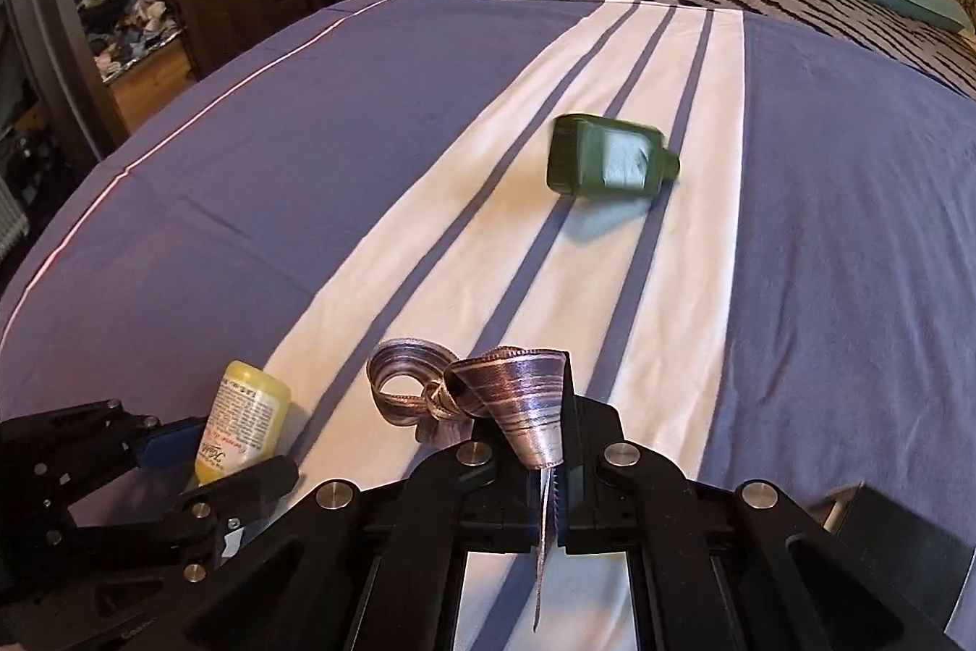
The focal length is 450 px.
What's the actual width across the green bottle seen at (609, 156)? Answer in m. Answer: Probably around 0.040 metres.
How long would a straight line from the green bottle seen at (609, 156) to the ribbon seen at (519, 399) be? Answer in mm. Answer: I get 160 millimetres.
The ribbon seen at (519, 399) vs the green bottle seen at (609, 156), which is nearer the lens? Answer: The ribbon is nearer the lens.
